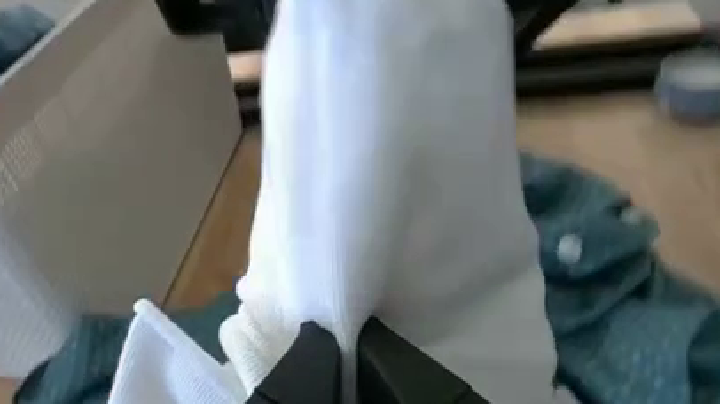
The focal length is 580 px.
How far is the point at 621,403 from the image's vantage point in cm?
28.1

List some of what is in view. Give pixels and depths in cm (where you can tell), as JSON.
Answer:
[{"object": "white sock", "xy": [387, 153], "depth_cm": 11.1}, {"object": "ribbed cuff", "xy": [156, 392]}]

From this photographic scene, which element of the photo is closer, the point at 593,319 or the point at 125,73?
the point at 593,319

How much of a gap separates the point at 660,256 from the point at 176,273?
1.203 ft

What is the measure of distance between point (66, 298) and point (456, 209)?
0.29 m

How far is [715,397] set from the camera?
0.927ft

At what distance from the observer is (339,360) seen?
0.09 meters

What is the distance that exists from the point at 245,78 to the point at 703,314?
53.4cm

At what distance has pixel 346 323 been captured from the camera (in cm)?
9.9

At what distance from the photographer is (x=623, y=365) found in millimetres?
292

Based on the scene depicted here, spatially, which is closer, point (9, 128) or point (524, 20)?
point (524, 20)

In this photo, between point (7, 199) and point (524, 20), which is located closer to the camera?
point (524, 20)

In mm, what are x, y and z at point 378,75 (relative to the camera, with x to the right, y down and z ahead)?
(3, -24, 114)

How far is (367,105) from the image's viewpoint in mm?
112

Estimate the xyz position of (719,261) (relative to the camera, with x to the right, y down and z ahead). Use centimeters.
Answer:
(23.8, 4.1, 41.0)

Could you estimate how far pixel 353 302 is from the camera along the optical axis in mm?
101

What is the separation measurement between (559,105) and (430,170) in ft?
1.69

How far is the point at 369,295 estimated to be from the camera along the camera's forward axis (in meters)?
0.10
